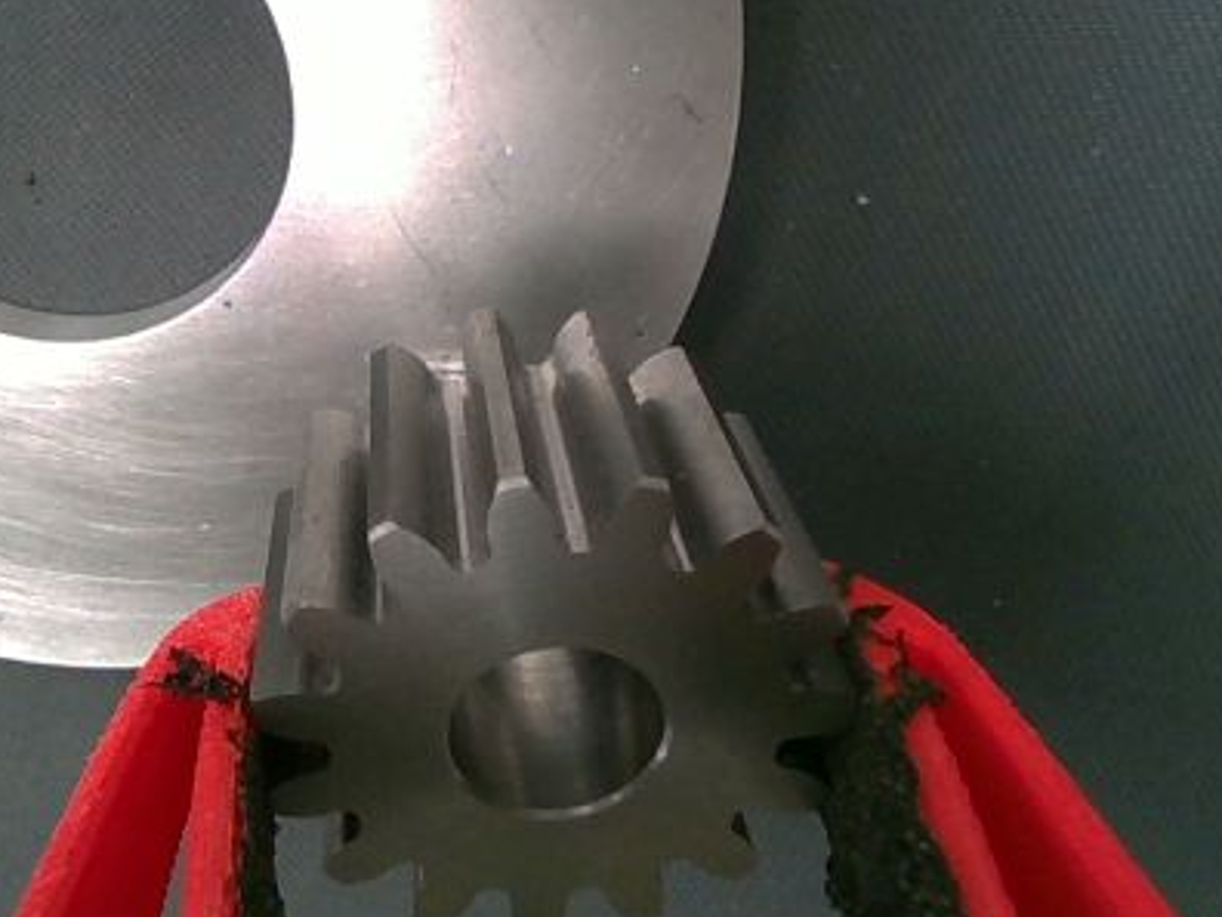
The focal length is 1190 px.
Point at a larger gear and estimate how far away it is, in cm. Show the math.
Location: (553, 619)
Edges: (263, 625), (843, 625)
Size in pixels = 843 - 263 = 580 px
Physical size: about 3.9 cm
Depth = focal length * physical size / size in pixels = 1190 * 3.9 / 580 = 8.0 cm
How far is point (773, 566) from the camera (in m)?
0.076
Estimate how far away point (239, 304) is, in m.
0.124
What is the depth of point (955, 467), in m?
0.141
